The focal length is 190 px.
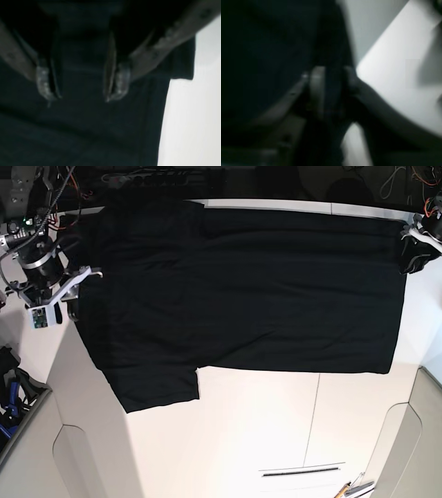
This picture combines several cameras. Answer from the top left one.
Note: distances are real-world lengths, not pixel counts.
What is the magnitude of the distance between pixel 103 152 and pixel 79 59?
101 mm

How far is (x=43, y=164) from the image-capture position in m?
0.23

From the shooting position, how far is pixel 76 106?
20.1 centimetres

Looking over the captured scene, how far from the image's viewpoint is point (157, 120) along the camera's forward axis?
7.61 inches

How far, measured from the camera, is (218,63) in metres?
0.17

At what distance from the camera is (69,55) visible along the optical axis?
0.597 ft

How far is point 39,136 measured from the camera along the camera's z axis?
0.716 feet

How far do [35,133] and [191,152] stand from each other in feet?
0.51

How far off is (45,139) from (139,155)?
0.330 ft

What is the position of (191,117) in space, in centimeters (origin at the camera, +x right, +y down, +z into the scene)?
(6.9, 3.0, 19.0)

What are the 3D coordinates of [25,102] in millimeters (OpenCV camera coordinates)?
(-93, 22, 207)

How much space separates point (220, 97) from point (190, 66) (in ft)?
0.11

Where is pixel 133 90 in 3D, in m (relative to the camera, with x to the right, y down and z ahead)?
(0.022, 0.008, 0.189)

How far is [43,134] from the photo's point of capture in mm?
217

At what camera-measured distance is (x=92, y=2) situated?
6.53 inches

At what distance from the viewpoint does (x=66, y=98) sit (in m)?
0.20

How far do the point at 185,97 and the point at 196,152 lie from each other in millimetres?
51

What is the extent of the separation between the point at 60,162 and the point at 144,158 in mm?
91
